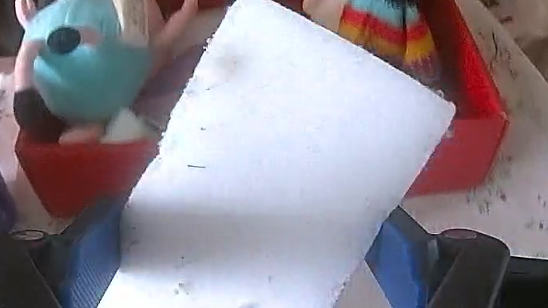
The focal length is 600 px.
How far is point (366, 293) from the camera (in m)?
0.32
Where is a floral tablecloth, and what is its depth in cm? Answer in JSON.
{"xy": [521, 195], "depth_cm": 35.6}
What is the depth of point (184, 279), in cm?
13.2
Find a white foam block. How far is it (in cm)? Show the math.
Pixel: (281, 179)
Opposite edges: (158, 151), (356, 269)
Size in pixels = √((356 - 158)² + (269 - 151)²) = 230 px
Actual size ≈ 5.2 cm
Depth = focal length × actual size / size in pixels = 600 × 5.2 / 230 = 13.6 cm
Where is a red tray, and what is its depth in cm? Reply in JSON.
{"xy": [476, 82], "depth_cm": 35.3}
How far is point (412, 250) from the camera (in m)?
0.10
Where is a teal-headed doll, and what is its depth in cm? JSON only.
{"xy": [85, 56], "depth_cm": 30.6}
